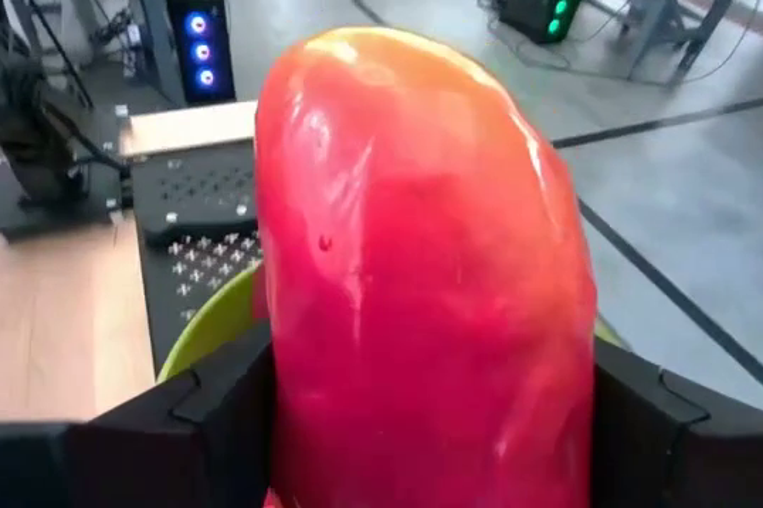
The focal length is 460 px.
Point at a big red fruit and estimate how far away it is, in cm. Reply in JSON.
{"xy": [423, 270], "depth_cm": 6.7}
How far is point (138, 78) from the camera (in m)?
2.067
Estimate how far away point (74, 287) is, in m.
0.424
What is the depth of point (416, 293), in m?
0.067
